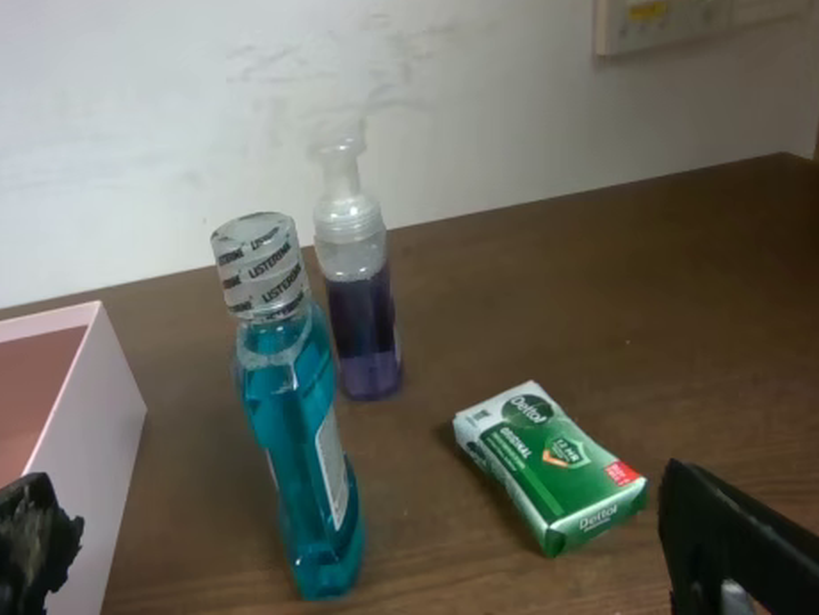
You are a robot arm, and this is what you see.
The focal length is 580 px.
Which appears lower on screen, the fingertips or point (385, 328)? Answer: the fingertips
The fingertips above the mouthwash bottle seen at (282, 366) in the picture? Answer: no
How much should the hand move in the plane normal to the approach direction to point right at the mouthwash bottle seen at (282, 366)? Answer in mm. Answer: left by 20 millimetres, down by 42 millimetres
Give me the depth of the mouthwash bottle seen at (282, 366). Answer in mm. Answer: 213 millimetres
